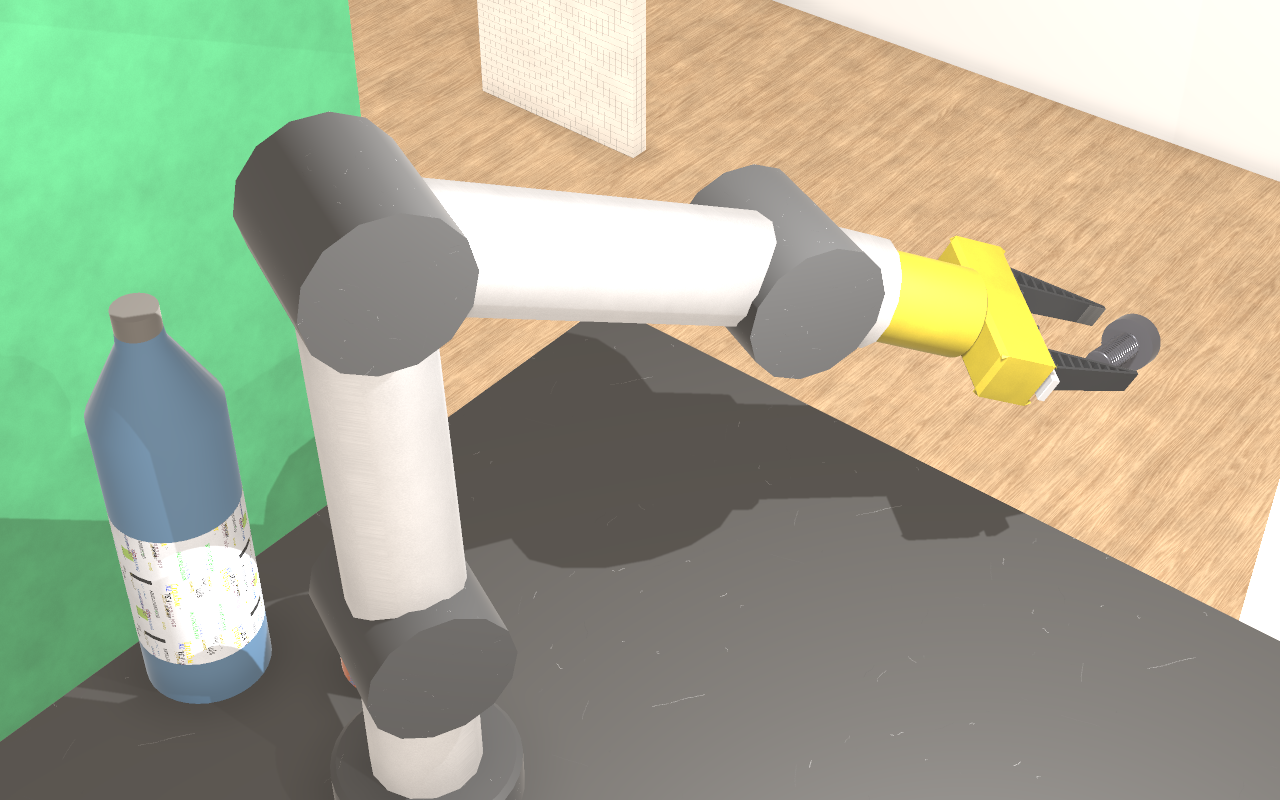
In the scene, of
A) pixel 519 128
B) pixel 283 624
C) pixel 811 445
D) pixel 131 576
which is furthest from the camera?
pixel 519 128

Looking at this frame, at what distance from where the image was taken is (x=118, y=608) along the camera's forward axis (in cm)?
180.8

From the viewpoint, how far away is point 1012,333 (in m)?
1.241

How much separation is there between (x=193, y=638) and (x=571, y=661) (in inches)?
10.32

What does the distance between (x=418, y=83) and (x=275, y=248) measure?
8.345 feet

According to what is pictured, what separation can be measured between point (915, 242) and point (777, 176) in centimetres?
187.0

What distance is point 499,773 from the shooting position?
1231mm

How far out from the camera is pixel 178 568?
1238 millimetres

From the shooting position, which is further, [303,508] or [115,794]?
[303,508]

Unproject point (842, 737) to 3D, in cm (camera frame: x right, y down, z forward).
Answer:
(13.8, 23.0, 129.8)

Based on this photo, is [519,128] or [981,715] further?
[519,128]

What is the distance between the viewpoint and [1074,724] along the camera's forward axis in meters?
1.306

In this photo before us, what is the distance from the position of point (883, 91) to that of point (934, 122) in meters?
0.130

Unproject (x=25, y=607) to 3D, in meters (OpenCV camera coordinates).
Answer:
(-0.550, 0.186, 1.709)

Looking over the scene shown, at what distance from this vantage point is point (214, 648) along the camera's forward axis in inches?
50.85

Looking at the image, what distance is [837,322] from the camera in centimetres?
118.3

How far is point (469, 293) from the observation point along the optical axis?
0.964 meters

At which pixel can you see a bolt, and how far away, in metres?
[1128, 343], 1.317 metres
